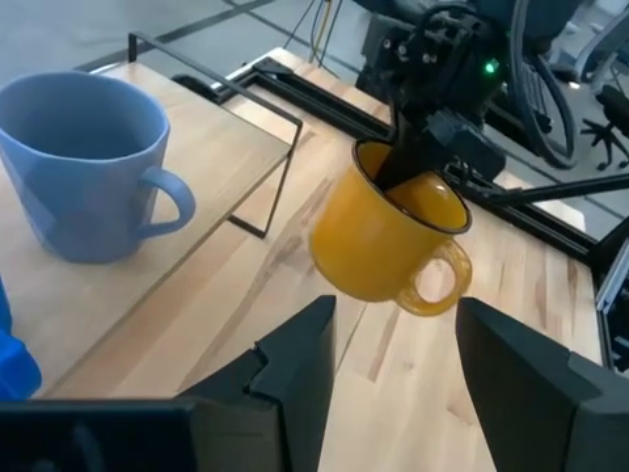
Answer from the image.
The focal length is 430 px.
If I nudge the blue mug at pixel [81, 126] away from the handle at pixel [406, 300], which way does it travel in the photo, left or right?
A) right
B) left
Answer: B
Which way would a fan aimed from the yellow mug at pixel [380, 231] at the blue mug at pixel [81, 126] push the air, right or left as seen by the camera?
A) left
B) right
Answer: A
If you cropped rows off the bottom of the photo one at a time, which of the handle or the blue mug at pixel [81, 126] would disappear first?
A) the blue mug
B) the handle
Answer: B
